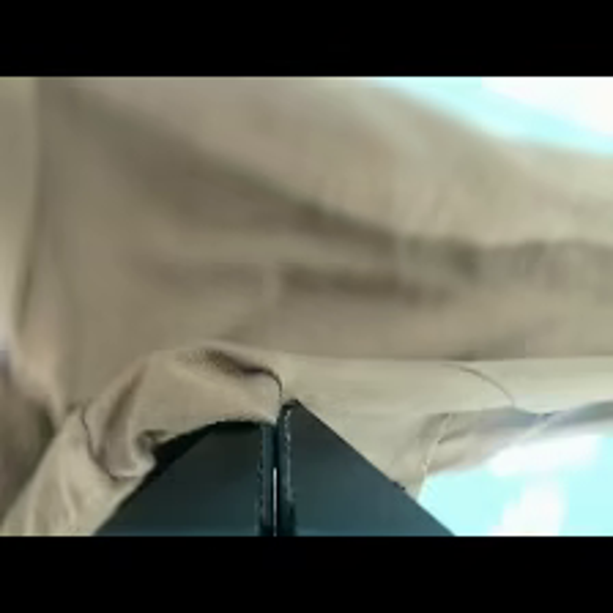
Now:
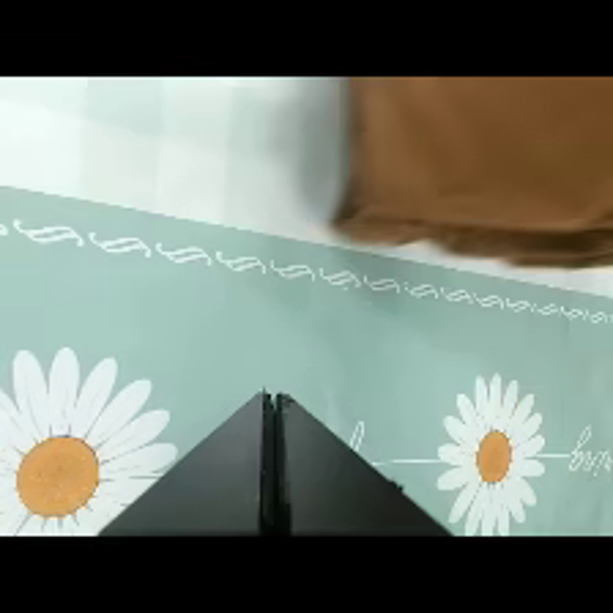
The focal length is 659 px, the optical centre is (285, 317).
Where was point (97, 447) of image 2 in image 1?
out of view
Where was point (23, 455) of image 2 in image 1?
out of view
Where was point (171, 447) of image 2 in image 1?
out of view
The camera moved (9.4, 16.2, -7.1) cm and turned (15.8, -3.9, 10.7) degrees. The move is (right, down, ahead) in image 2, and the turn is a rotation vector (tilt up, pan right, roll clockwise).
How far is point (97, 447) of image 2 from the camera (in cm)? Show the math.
In image 1: out of view, so can't triangulate
Depth ≈ 31.7 cm
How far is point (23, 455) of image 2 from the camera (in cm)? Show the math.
In image 1: out of view, so can't triangulate
Depth ≈ 29.9 cm
